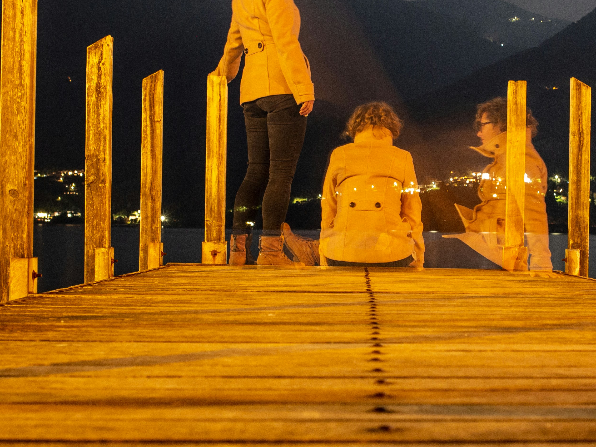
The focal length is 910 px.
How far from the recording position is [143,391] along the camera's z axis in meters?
2.26

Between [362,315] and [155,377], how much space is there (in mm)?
1550

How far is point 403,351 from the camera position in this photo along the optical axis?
2.86 meters

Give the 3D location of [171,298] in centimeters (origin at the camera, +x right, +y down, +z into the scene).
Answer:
(-62, 37, 465)

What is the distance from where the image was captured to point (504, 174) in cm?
768

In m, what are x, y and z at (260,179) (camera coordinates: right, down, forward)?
(-0.26, -0.31, 6.52)

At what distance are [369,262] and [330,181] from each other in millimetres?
705

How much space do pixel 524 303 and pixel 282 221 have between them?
2.69m

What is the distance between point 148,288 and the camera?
5.25 m

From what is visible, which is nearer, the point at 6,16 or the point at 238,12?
the point at 6,16

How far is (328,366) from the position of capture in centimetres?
257

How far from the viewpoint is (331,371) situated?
2489mm

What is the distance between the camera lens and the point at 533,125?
7.59 metres

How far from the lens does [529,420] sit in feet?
6.13

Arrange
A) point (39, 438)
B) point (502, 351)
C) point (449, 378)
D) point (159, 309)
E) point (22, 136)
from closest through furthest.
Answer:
point (39, 438) → point (449, 378) → point (502, 351) → point (159, 309) → point (22, 136)

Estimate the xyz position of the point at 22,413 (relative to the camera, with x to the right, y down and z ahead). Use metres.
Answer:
(-0.57, 0.40, 2.03)

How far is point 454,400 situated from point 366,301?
2.38 m

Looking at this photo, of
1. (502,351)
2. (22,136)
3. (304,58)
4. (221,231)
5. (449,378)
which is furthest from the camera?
(221,231)

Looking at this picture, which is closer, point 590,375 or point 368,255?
point 590,375

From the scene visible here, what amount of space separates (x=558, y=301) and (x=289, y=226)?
313cm

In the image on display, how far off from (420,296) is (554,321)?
1.16 m

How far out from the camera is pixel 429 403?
2.07 meters

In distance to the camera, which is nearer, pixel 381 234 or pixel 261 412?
pixel 261 412
